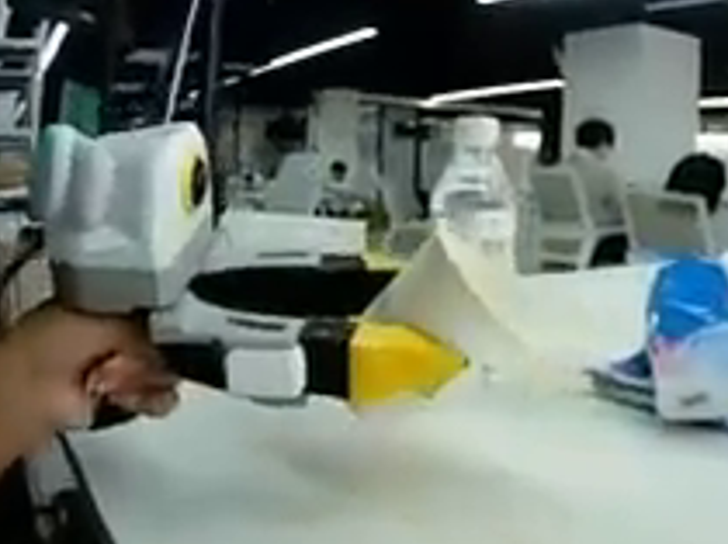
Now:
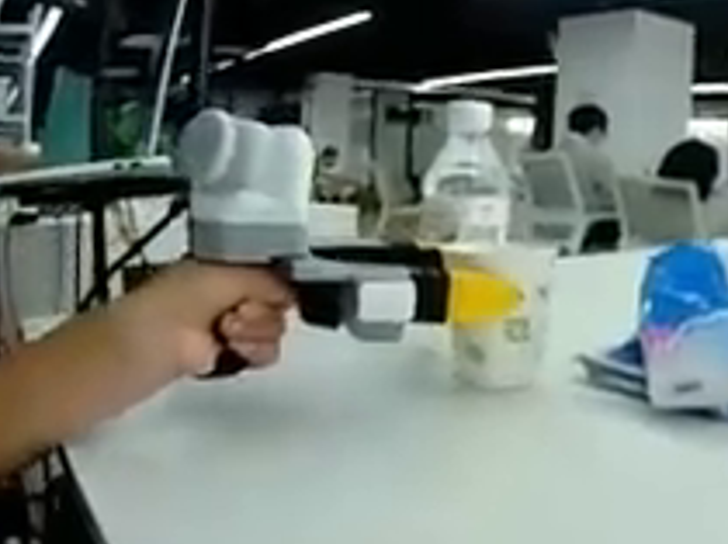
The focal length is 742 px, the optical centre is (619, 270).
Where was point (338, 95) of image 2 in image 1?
[344, 110]
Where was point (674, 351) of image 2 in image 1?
[681, 364]
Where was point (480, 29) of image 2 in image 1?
[485, 44]
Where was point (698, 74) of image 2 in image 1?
[704, 88]
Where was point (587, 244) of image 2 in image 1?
[596, 258]
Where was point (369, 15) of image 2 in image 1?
[374, 31]
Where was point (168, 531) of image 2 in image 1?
[174, 541]
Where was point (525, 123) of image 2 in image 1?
[531, 137]
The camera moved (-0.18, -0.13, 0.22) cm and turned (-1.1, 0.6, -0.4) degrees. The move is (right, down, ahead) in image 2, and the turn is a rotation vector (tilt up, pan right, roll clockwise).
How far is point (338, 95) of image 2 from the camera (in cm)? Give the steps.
Match in image 1: (344, 110)
Lens distortion: too large to triangulate
Depth by eye ≈ 509.0 cm
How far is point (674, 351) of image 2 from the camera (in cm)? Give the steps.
Match in image 1: (681, 364)
Lens distortion: small
Without the rotation = (681, 364) rotated by (1.1, -0.6, 0.4) degrees = (672, 350)
Shift in x = 672 - 674 = -2 px, too small to triangulate
Depth by eye ≈ 40.0 cm
